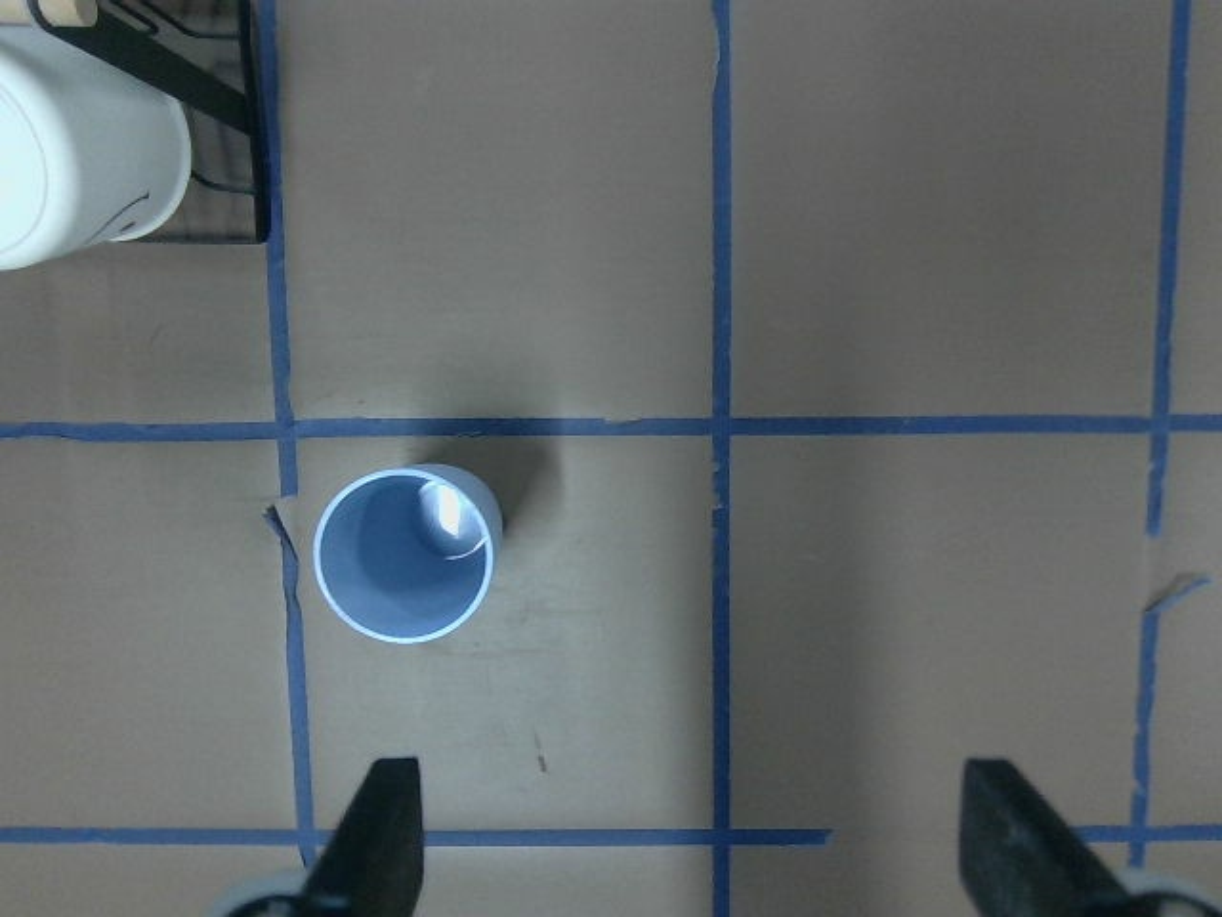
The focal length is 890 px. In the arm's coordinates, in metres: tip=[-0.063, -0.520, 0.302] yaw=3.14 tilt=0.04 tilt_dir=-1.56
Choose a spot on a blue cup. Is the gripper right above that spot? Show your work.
Blue cup: pixel (409, 535)
Going straight down, the gripper lands at: (643, 520)
Error right in the picture: about -0.131 m
Error up in the picture: about -0.006 m
Picture right, in the arm's axes = (cos(yaw), sin(yaw)) = (cos(3.14), sin(3.14)) = (-1.000, 0.002)
Picture up, in the arm's axes = (-sin(yaw), cos(yaw)) = (-0.002, -1.000)
Move = error right * picture right + error up * picture up = -0.131 * (-1.000, 0.002) + (-0.006) * (-0.002, -1.000) = (0.131, 0.006) m
Goal = tip + move = (-0.063, -0.520) + (0.131, 0.006) = (0.068, -0.514) m
Distance to move = sqrt(0.131^2 + 0.006^2) = 0.131 m
Lined up (within 0.02 m)? 0.131 >= 0.02, so no
